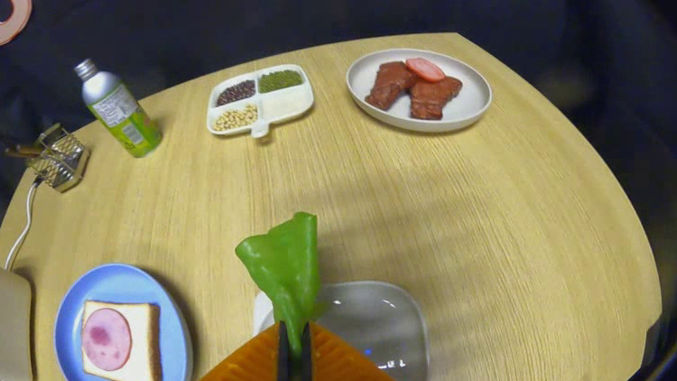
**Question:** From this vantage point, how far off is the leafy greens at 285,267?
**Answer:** The camera is 15.4 centimetres from the leafy greens at 285,267.

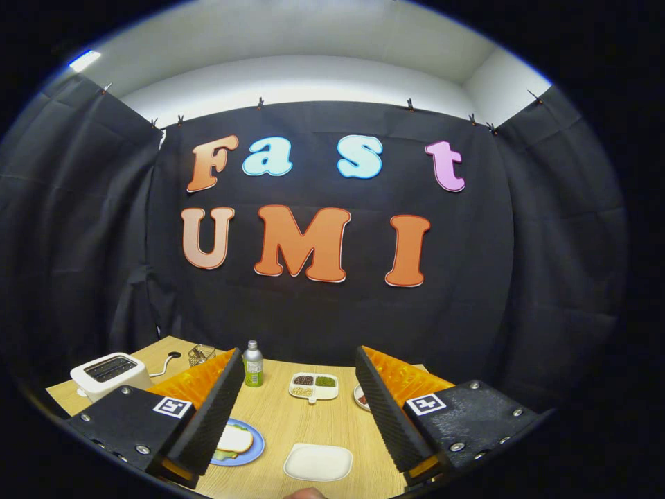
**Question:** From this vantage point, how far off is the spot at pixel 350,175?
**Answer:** The camera is 90.5 centimetres from the spot at pixel 350,175.

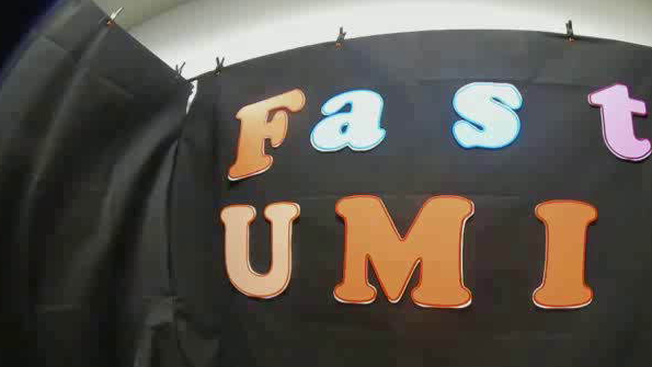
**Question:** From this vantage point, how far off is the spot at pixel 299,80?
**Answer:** The camera is 129.4 centimetres from the spot at pixel 299,80.

